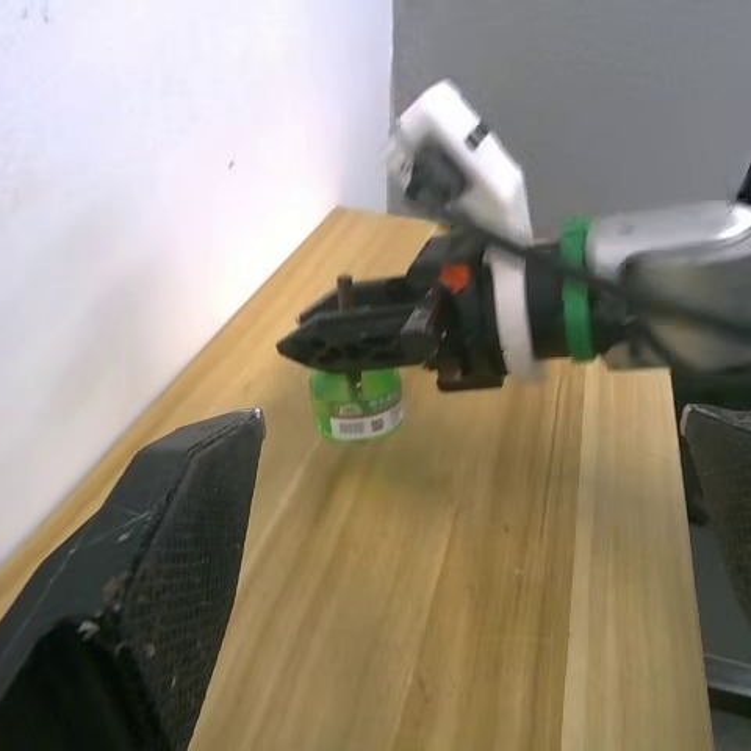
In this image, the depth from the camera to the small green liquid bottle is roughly twenty-seven centimetres.
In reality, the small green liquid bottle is four centimetres wide.
